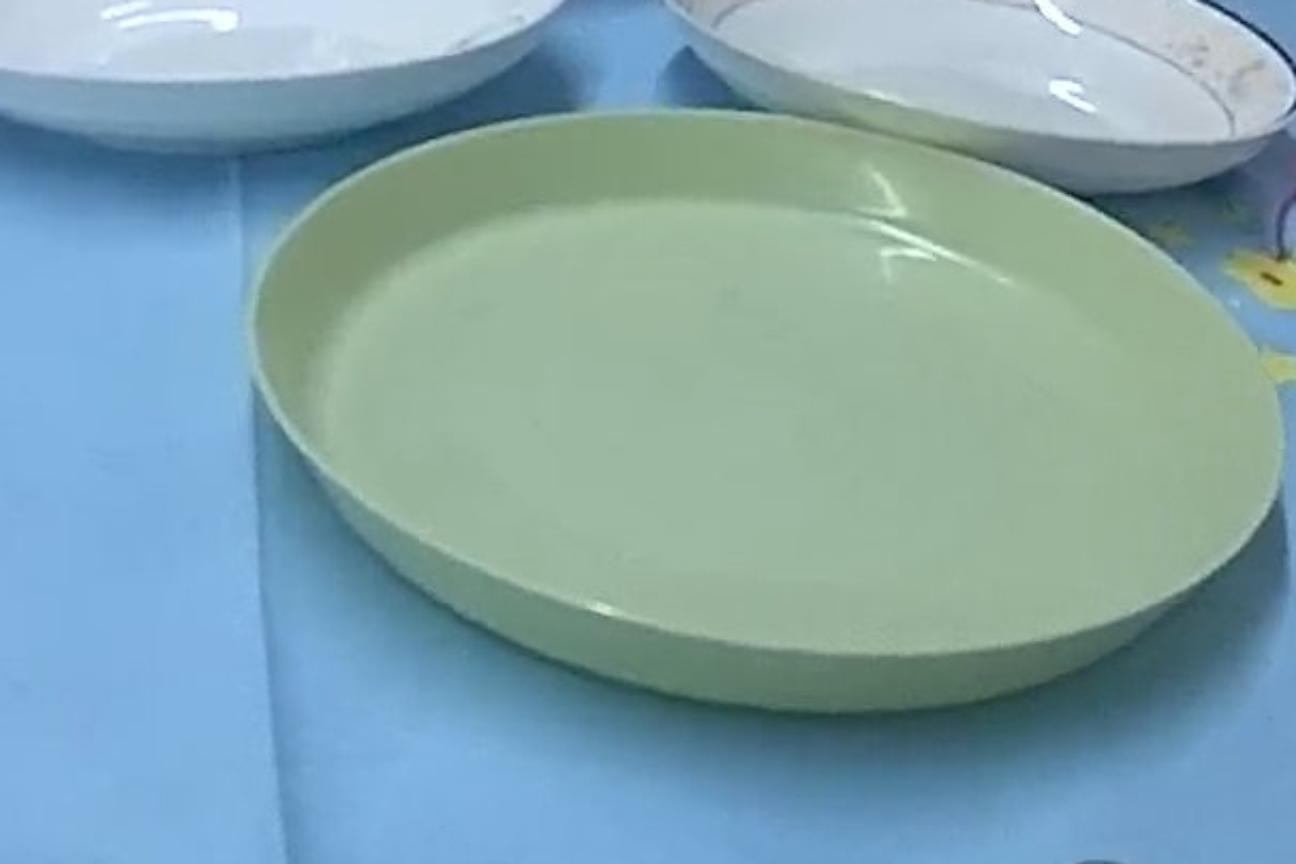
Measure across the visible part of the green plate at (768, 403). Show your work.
True size ~ 17.5 cm
Edges: (253, 334), (1281, 492)
Size in pixels = sqrt((1281 - 253)**2 + (492 - 334)**2) = 1040 px
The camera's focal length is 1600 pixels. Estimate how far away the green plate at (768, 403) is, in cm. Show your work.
Depth = focal length * true size / size in pixels = 1600 * 17.5 / 1040 = 26.9 cm
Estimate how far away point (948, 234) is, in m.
0.334
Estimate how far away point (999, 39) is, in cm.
44.9
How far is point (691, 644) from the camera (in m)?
0.207
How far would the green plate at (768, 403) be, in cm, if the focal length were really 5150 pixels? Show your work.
Depth = focal length * true size / size in pixels = 5150 * 17.5 / 1040 = 86.7 cm
